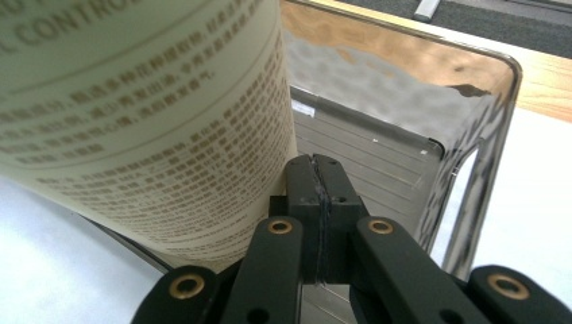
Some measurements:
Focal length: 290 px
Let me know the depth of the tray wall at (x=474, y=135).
about 14.8 centimeters

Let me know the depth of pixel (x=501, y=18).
about 115.6 centimeters

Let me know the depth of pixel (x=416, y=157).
about 19.6 centimeters

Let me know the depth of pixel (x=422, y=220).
about 17.4 centimeters

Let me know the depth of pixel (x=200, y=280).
about 5.9 centimeters

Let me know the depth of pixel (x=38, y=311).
about 16.9 centimeters

